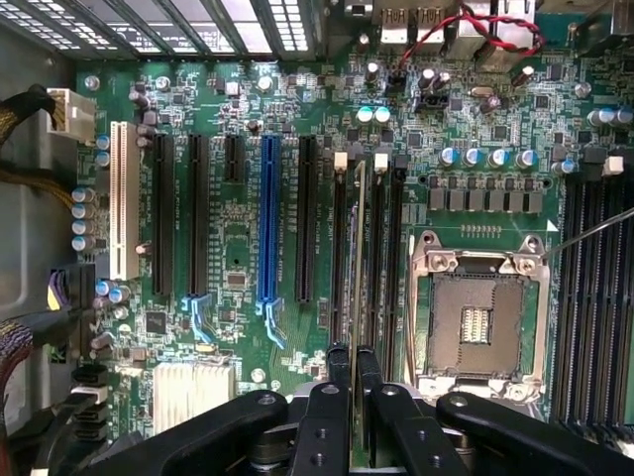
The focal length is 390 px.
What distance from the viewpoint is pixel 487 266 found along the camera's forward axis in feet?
0.70

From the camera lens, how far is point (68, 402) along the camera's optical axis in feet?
0.71

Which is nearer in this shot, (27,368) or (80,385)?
(27,368)

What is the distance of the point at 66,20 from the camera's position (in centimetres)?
17.7

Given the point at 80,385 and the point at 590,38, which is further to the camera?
the point at 80,385

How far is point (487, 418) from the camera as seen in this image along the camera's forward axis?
9.3cm

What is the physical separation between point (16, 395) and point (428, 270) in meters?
0.23

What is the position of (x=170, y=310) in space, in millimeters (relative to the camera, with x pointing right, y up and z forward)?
(-85, -40, 227)

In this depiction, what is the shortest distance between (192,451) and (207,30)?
0.597 ft

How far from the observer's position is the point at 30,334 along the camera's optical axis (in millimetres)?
157

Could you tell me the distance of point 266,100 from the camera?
217 millimetres

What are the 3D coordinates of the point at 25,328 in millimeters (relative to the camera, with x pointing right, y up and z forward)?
(-119, -35, 158)

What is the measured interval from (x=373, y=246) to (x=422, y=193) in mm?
39

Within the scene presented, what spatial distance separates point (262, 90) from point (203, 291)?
4.60 inches

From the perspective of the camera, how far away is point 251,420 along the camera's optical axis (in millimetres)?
92

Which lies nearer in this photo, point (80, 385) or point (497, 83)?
point (497, 83)

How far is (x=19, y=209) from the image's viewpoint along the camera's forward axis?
0.642ft

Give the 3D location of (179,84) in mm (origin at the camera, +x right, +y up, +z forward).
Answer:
(-77, 89, 219)

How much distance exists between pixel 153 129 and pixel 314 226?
10.6 centimetres

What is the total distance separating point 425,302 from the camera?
216 millimetres

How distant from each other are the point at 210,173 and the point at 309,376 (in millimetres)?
129
